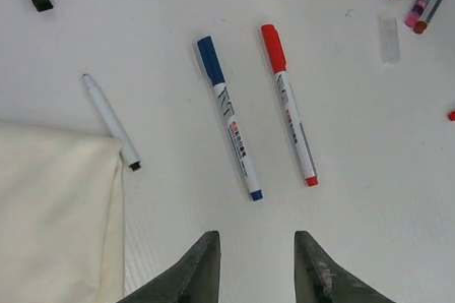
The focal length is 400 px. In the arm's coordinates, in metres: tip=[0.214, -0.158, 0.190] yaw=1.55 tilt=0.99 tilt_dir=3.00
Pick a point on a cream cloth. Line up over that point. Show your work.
Cream cloth: at (26, 198)
Going straight down, the gripper lands at: (216, 233)
Error right in the picture ≈ -0.137 m
Error up in the picture ≈ 0.025 m
Picture right, in the arm's axes = (cos(yaw), sin(yaw)) = (cos(1.55), sin(1.55)) = (0.021, 1.000)
Picture up, in the arm's axes = (-sin(yaw), cos(yaw)) = (-1.000, 0.021)
Move = error right · picture right + error up · picture up = -0.137 · (0.021, 1.000) + 0.025 · (-1.000, 0.021) = (-0.028, -0.136) m
Goal = tip + move = (0.214, -0.158) + (-0.028, -0.136) = (0.186, -0.294) m
Length of the move = √((-0.028)² + (-0.136)²) = 0.139 m
Lined up to begin with (within 0.02 m)? 0.139 ≥ 0.02, so no
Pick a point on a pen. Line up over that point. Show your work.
Pen: at (205, 45)
Going straight down, the gripper lands at: (216, 233)
Error right in the picture ≈ -0.011 m
Error up in the picture ≈ 0.150 m
Picture right, in the arm's axes = (cos(yaw), sin(yaw)) = (cos(1.55), sin(1.55)) = (0.021, 1.000)
Picture up, in the arm's axes = (-sin(yaw), cos(yaw)) = (-1.000, 0.021)
Move = error right · picture right + error up · picture up = -0.011 · (0.021, 1.000) + 0.150 · (-1.000, 0.021) = (-0.150, -0.008) m
Goal = tip + move = (0.214, -0.158) + (-0.150, -0.008) = (0.064, -0.166) m
Length of the move = √((-0.150)² + (-0.008)²) = 0.150 m
Lined up to begin with (within 0.02 m)? 0.150 ≥ 0.02, so no
